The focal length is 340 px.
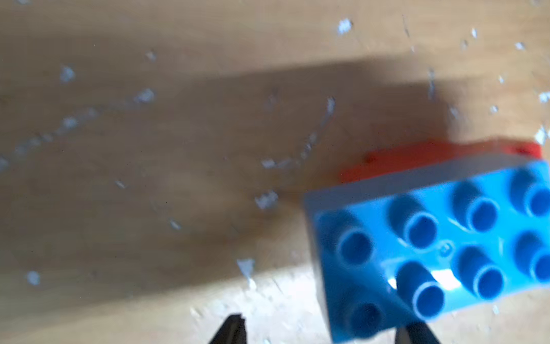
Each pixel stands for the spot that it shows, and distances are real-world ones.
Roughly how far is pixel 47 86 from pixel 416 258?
127 mm

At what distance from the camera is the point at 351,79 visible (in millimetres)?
130

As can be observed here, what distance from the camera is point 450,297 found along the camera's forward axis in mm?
89

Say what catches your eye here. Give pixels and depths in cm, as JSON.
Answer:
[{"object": "light blue brick", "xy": [434, 250], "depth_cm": 8.7}]

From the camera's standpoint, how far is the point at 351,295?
0.087 meters

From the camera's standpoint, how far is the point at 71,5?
0.388 ft

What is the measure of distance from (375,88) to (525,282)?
7.8cm

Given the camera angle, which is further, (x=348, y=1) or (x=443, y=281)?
(x=348, y=1)

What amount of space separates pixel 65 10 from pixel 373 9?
109mm

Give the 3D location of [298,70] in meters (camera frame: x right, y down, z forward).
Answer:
(0.010, -0.037, 0.128)

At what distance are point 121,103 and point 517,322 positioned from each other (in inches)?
7.59

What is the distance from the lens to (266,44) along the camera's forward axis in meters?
0.125

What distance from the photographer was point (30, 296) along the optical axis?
136mm

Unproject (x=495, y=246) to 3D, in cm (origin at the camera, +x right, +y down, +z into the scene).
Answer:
(6.0, 1.9, 8.8)

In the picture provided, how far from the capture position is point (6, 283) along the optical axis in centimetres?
13.5

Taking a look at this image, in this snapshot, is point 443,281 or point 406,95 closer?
point 443,281

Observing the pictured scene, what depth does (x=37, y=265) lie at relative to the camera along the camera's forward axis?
13.4cm
